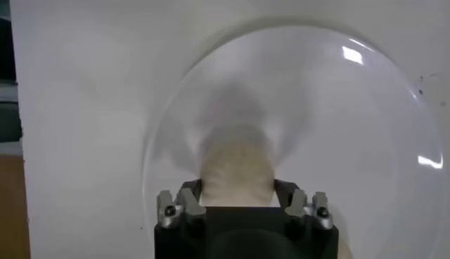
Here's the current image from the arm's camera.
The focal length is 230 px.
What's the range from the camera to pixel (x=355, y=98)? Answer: 9.7 inches
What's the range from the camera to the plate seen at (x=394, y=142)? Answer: 9.8 inches
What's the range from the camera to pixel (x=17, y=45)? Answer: 9.2 inches
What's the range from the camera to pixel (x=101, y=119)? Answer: 9.4 inches
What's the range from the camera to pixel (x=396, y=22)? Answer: 10.1 inches
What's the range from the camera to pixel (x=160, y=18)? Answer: 9.5 inches
